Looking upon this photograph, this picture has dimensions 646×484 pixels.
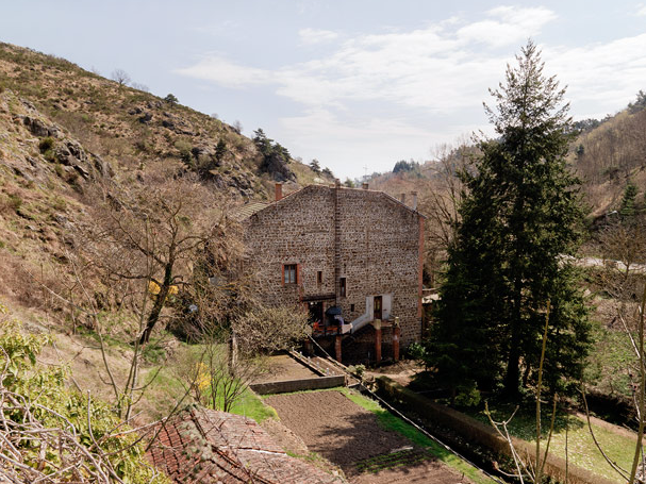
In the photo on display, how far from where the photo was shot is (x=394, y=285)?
27.5 m

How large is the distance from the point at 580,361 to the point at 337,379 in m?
10.7

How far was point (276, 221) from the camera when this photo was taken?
24227 mm

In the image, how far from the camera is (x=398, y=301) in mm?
27631

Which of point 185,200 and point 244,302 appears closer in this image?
point 185,200

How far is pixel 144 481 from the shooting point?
19.2 ft

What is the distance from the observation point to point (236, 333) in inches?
785

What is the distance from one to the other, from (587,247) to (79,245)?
36.8 metres

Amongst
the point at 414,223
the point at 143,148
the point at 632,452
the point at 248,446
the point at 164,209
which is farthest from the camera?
the point at 143,148

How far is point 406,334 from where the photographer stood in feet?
90.7

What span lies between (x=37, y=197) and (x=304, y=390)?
1587cm

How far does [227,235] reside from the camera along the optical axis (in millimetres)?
20781

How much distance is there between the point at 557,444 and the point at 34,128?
31831mm

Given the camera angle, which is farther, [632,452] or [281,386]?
[281,386]

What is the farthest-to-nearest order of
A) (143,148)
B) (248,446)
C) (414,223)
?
1. (143,148)
2. (414,223)
3. (248,446)

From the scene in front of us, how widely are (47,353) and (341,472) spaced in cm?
924

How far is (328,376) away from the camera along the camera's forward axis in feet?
67.2

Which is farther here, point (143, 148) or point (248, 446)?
point (143, 148)

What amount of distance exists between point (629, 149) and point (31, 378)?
3209 inches

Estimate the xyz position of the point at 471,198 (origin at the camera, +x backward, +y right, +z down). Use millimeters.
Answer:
(-20747, 7373, -2164)

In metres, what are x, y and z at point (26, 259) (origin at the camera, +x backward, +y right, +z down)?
(-15.88, -11.42, 0.65)

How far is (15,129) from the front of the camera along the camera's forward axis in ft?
79.7

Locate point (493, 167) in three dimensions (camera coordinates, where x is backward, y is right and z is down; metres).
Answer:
(-19.53, 7.93, -3.48)
